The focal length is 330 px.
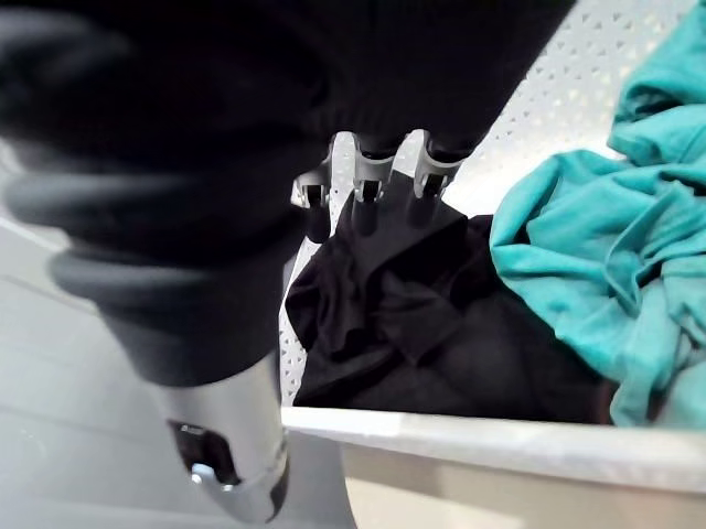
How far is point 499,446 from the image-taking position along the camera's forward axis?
16.8cm

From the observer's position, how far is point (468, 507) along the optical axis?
0.642 feet

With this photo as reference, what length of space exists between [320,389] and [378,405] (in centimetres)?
5.1

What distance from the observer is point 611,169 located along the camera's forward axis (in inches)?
8.19

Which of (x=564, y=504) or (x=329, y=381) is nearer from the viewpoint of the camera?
(x=564, y=504)

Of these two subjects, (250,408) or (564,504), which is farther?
(564,504)

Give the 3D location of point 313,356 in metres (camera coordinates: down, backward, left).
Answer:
(0.068, -0.292, 0.028)

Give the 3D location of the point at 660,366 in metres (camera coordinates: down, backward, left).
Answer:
(0.042, -0.158, -0.150)

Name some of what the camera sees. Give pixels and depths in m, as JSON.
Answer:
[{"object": "black garment", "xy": [418, 331], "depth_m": 0.254}]

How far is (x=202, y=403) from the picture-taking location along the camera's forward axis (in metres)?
0.063

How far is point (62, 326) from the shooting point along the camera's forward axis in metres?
0.290

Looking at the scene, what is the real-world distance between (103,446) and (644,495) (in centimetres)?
36.2

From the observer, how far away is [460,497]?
20.0 centimetres

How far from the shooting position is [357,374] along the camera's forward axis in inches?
10.30

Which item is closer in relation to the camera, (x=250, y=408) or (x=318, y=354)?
(x=250, y=408)

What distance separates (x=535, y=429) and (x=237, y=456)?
0.148 m

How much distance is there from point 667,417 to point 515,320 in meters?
0.095

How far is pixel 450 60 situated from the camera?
0.060 meters
